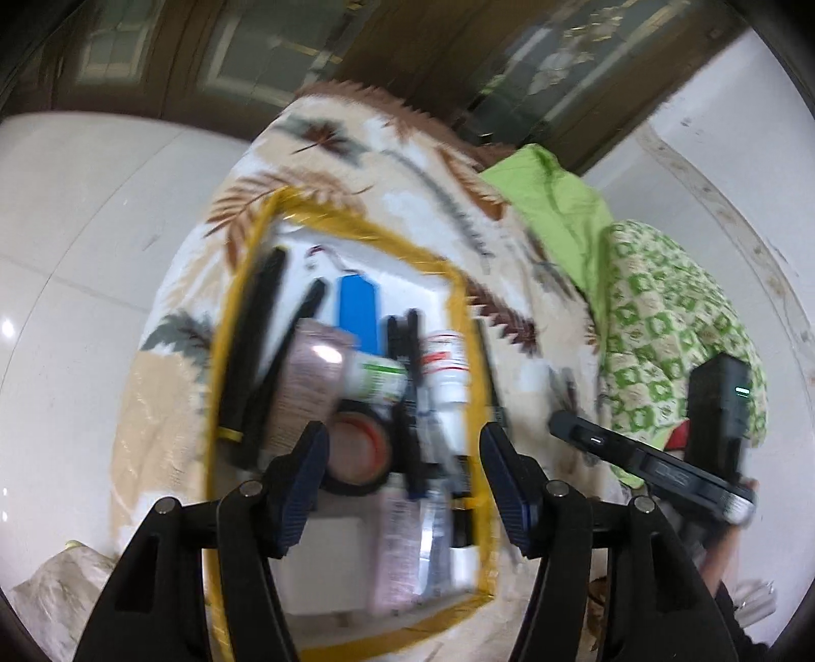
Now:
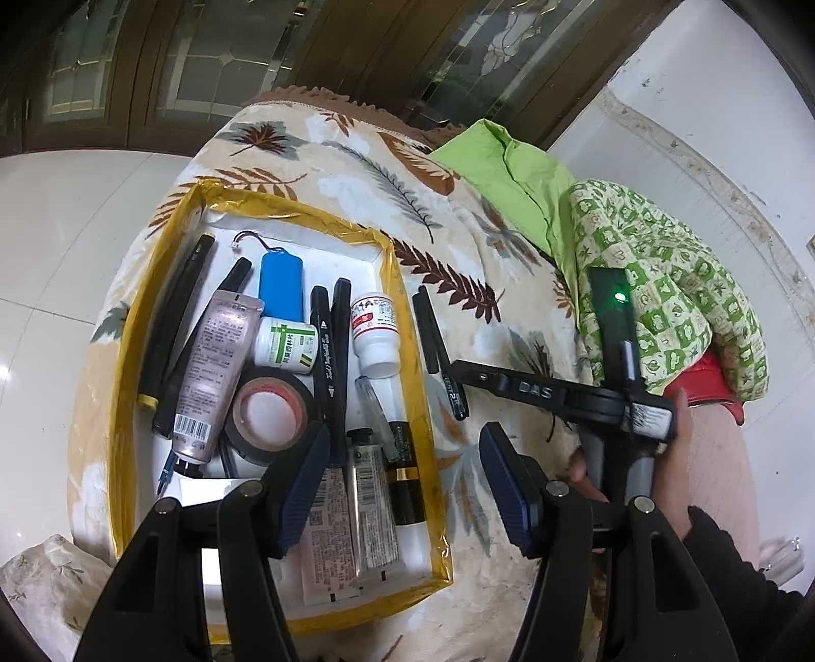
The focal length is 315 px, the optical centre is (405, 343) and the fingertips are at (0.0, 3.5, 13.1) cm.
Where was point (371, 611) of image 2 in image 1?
[425, 624]
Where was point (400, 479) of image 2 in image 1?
[458, 509]
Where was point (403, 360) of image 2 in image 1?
[472, 399]
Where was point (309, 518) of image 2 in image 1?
[384, 543]
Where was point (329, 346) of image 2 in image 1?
[412, 383]
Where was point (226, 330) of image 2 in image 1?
[320, 366]
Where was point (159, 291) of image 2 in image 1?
[238, 311]
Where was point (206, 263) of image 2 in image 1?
[280, 279]
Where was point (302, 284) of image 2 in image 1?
[376, 312]
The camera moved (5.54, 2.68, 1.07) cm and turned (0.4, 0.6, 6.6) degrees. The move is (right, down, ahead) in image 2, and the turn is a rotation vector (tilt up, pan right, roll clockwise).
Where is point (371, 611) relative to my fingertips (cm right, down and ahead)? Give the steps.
Match in image 1: (425, 624)
Lens distortion: too large to triangulate
Depth by eye ~ 12.3 cm
Right of the camera ~ -1.8 cm
Down from the camera ~ 14.4 cm
Offset = (right, down, depth) - fingertips = (-1.8, 14.4, 12.3) - (0.0, 3.5, 13.1) = (-1.8, 10.9, -0.8) cm
Is that point where the fingertips would close? no
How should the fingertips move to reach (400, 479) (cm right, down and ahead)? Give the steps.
Match in image 1: (458, 509)
Lens distortion: too large to triangulate
Depth by eye ~ 19.1 cm
Right of the camera ~ -0.3 cm
Down from the camera ~ 8.9 cm
Offset = (right, down, depth) - fingertips = (-0.3, 8.9, 19.1) - (0.0, 3.5, 13.1) = (-0.3, 5.4, 6.0) cm
Is that point where the fingertips would close? no
